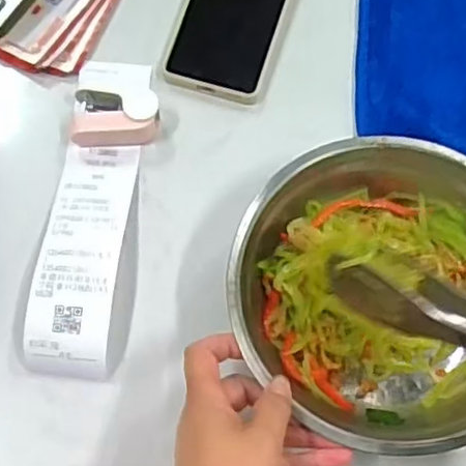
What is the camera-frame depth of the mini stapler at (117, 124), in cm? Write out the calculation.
Opposite edges: (71, 118), (159, 127)
Real size across the line of sight ≈ 6.5 cm
Size in the image = √((159 - 71)² + (127 - 118)²) = 88 px
Focal length ≈ 640 px
Distance from the camera = focal length × real size / size in the image = 640 × 6.5 / 88 = 47.3 cm
